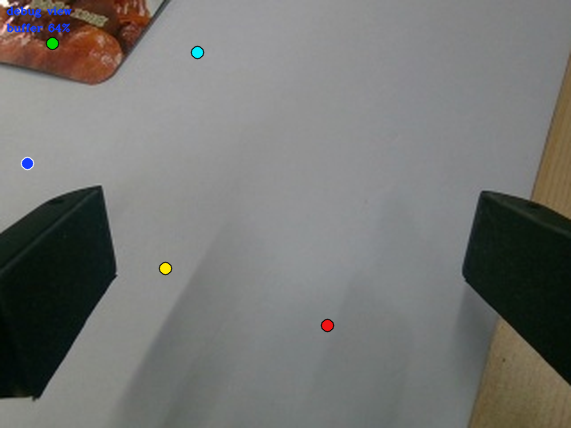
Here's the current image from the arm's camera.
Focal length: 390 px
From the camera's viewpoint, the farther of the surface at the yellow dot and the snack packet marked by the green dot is the snack packet marked by the green dot.
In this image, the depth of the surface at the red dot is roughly 118mm.
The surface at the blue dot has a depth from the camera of 153mm.
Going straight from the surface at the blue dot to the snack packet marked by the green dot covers 68mm.
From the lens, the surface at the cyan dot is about 183mm away.
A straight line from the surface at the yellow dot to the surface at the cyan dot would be 111mm long.
